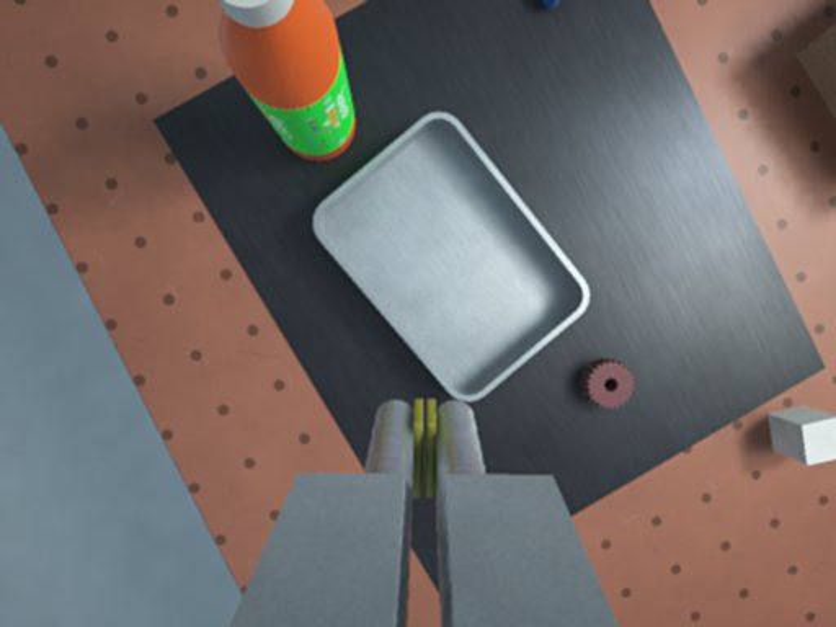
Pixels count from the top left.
> Is my hand nearer to the tray near (451, 257) or to the cube near (804, 435)? Format: JSON
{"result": "tray"}
> Is the bottle near (291, 71) on the left or right of the gripper as seen in the photo? Format: JSON
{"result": "left"}
> Where is the gear near (614, 386) left-right relative to the gripper fingers, and how far, in cm? Format: JSON Use signs: + is right.
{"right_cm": 14.1}
> To aim at the spot at pixel (735, 77), where should the TCP go, across and up or down, in cm? Format: JSON Use signs: + is right and up.
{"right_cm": 22.8, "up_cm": 14.1}
